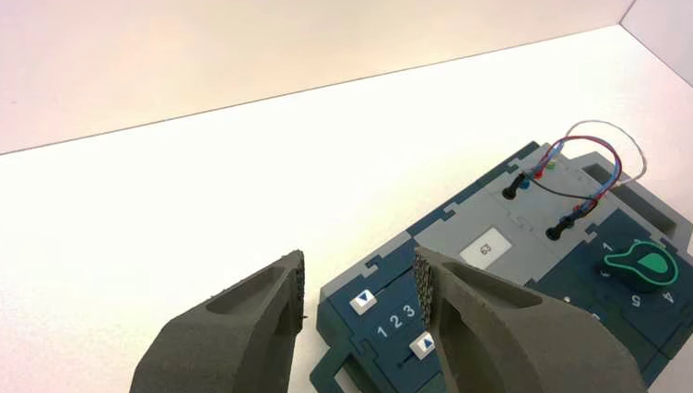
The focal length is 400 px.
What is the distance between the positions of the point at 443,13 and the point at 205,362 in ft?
1.982

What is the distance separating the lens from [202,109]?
550mm

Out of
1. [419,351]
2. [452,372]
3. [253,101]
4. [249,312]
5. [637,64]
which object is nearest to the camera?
[249,312]

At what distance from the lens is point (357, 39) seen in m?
0.554

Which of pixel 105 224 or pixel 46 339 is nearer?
pixel 46 339

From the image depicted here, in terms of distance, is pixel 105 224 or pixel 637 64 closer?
pixel 105 224

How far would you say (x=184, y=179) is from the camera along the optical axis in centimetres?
49.2

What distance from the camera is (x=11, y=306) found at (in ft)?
1.282

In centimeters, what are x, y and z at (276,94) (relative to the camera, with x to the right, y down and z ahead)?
(-10.2, -14.9, 57.9)

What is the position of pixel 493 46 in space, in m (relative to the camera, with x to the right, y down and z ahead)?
(0.245, -0.250, 0.671)

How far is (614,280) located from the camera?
37.2 cm

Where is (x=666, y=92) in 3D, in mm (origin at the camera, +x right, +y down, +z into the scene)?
(517, -168, 657)

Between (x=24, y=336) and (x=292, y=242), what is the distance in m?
0.280

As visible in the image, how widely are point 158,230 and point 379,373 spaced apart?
11.68 inches

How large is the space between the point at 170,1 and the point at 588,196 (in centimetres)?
48.9

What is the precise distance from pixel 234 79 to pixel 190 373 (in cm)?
51.4

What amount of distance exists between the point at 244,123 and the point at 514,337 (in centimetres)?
52.0

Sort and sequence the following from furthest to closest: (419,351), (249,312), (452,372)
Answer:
(419,351) → (452,372) → (249,312)

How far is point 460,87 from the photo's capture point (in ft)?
2.050

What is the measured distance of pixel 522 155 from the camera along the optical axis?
446 millimetres

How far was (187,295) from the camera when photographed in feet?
1.357

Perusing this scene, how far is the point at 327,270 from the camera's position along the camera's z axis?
0.443 metres

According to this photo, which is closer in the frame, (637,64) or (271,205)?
(271,205)
